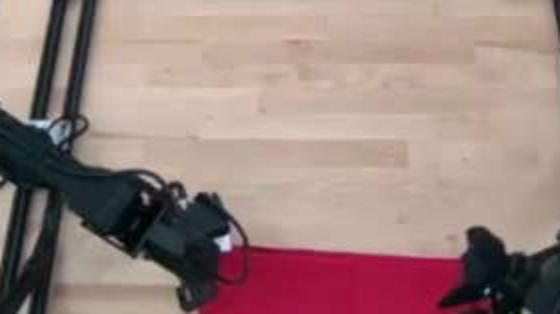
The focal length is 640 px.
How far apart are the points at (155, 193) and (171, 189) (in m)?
0.162
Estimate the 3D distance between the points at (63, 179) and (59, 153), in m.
0.029
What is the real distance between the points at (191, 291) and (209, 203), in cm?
11.4
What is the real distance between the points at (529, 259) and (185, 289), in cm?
43.9
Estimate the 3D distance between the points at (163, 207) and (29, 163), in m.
0.161
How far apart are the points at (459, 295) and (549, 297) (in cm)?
17.8
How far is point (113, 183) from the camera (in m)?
0.723
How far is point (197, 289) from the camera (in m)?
0.826
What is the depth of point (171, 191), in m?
0.911
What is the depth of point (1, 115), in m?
0.671
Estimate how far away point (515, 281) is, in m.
0.764
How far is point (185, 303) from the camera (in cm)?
82.3
